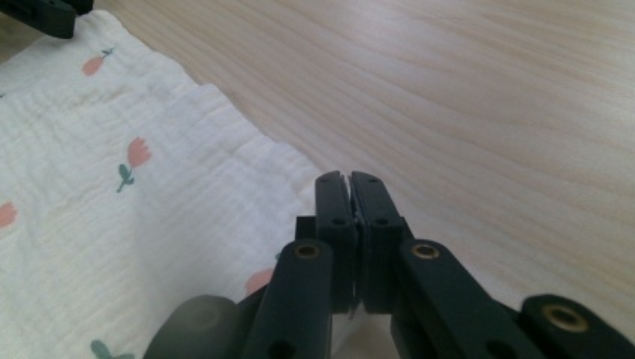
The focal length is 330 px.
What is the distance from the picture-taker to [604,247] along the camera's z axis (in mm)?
111

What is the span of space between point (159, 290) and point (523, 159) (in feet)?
0.509

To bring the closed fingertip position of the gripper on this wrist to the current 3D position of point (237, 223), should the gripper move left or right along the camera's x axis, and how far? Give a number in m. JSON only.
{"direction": "left", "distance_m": 0.042}

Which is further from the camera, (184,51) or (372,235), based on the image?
(184,51)

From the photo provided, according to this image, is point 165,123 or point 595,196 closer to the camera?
point 595,196

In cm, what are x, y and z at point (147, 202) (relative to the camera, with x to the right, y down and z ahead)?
(-7.8, 1.1, 14.9)

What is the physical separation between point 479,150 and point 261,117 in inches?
4.03

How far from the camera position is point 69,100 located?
7.60 inches

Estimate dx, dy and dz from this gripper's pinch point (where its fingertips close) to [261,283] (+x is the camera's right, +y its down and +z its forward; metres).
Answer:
(-0.029, 0.031, 0.003)

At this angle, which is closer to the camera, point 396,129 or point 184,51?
point 396,129

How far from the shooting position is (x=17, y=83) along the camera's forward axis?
8.25 inches

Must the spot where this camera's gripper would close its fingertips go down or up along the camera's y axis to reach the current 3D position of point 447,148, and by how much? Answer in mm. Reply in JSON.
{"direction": "up", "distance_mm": 20}

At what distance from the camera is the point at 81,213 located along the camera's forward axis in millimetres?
151

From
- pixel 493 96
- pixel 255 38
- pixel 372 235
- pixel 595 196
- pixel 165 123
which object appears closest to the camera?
pixel 372 235

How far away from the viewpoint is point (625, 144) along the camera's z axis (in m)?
0.129

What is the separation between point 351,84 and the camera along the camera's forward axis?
0.166 m

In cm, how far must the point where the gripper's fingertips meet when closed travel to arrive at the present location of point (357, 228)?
3.1

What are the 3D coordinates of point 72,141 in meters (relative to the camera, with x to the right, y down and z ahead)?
(-0.133, -0.021, 0.176)

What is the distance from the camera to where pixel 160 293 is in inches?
4.98

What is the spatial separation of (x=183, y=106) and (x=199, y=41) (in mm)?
55

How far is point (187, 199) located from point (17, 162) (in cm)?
10.7

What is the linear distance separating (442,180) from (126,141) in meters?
0.157

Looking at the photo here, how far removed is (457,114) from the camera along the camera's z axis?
147mm

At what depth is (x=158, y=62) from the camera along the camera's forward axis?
19.9 cm

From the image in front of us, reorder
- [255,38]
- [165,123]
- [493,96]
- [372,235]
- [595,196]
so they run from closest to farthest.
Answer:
[372,235]
[595,196]
[493,96]
[165,123]
[255,38]

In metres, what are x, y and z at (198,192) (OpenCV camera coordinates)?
(-0.054, 0.006, 0.147)
